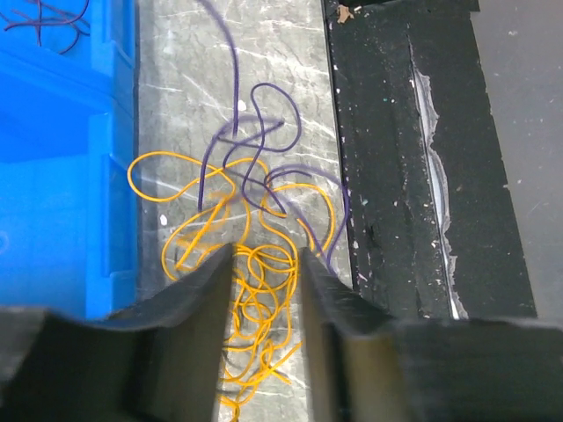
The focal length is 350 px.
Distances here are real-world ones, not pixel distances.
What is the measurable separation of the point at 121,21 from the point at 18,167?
0.137m

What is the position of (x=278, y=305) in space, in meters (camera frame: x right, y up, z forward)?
(-0.001, -0.064, 0.240)

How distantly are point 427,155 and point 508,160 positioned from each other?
0.059 meters

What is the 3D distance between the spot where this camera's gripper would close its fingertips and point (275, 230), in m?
0.101

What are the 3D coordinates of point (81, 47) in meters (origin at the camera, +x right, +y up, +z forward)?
(-0.165, 0.138, 0.283)

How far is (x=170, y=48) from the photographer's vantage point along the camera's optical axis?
0.285m

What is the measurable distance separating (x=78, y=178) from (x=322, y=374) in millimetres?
256

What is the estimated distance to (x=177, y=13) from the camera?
0.957 ft

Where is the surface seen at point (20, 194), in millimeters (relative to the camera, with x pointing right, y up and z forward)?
(-198, 14, 260)

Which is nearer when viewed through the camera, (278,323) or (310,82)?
(278,323)

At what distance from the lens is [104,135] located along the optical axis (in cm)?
21.1

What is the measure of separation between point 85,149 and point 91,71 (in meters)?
0.070

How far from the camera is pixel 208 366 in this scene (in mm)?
102

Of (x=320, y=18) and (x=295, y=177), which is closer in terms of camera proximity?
(x=295, y=177)

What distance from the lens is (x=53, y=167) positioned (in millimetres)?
263

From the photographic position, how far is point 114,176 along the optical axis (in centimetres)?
21.3

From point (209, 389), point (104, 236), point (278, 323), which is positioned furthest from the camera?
point (278, 323)

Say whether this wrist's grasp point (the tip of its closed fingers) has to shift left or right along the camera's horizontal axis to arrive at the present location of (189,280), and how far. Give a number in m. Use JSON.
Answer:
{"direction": "left", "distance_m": 0.021}

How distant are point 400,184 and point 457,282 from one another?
0.079 metres

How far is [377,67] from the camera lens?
272mm

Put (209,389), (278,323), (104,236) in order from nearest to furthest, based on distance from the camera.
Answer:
(209,389) → (104,236) → (278,323)

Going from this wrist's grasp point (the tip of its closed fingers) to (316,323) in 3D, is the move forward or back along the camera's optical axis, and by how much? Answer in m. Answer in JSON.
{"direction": "back", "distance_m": 0.064}

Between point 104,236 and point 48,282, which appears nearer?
point 104,236

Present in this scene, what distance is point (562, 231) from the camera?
0.239 m

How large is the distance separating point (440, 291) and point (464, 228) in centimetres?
4.8

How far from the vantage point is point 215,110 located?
0.272 meters

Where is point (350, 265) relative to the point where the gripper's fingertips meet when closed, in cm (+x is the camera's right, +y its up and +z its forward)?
(5.6, -1.9, 9.5)
